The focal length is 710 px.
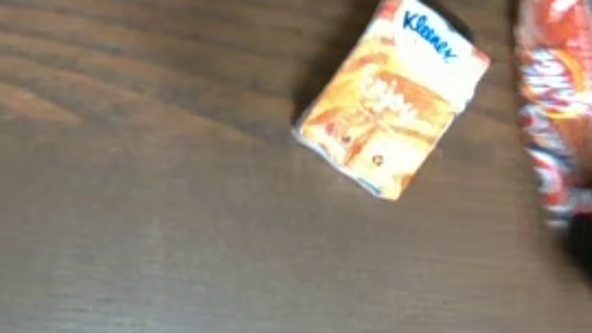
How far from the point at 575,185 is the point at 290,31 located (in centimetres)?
14.4

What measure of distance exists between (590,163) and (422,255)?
0.085 meters

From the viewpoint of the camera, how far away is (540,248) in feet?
1.068

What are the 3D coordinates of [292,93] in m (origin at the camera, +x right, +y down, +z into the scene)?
(-0.001, -0.032, 0.318)

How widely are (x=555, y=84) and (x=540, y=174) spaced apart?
1.66 inches

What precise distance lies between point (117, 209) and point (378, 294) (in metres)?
0.120

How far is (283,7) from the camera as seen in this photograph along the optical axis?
0.319m

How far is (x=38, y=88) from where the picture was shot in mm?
306

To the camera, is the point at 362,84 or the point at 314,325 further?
the point at 314,325

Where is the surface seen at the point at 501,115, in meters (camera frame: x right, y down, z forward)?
(0.094, -0.024, 0.327)

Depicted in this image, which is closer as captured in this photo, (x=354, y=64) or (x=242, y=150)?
(x=354, y=64)

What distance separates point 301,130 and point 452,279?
0.099 metres

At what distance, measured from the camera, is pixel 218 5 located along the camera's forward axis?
12.44 inches

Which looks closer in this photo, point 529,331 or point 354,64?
point 354,64

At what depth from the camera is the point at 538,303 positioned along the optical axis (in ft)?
1.063

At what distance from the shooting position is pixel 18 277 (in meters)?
0.300

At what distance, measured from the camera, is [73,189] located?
1.000 ft

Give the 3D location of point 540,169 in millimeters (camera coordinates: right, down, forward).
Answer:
(112, 2, 323)

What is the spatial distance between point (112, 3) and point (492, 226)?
195 mm

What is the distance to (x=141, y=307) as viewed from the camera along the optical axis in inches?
12.00

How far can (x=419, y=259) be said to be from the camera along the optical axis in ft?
1.047
